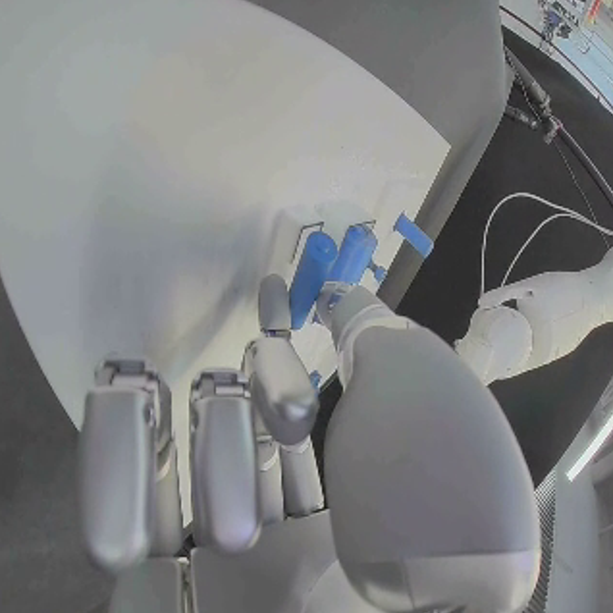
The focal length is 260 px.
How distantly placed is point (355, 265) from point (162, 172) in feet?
0.378

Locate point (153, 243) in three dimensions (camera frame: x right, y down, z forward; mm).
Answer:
(-53, -19, 82)

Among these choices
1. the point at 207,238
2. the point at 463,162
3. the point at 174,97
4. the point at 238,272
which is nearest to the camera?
the point at 174,97

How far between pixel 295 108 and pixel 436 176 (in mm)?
289

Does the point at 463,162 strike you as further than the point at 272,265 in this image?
Yes

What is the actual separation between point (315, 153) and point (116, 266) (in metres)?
0.095

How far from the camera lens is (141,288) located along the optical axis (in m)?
0.086

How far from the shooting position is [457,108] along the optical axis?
23.7 cm

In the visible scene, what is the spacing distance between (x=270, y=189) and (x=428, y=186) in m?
0.262

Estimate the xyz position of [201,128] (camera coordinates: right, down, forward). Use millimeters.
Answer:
(-34, -47, 75)

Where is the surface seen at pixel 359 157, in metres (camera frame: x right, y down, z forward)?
(0.031, -0.075, 0.153)

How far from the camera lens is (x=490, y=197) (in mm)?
583

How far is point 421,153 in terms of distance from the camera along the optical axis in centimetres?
22.5

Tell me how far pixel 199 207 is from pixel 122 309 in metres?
0.040

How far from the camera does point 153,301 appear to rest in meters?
0.093

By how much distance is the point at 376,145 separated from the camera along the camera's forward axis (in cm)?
16.1

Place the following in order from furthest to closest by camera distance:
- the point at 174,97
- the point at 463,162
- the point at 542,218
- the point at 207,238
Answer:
the point at 542,218 → the point at 463,162 → the point at 207,238 → the point at 174,97

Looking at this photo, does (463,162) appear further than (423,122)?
Yes

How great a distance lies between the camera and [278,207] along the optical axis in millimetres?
124

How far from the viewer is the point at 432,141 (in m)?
0.231

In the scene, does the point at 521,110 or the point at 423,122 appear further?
the point at 521,110

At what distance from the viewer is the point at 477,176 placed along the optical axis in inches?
23.51

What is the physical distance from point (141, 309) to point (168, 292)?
0.040 feet
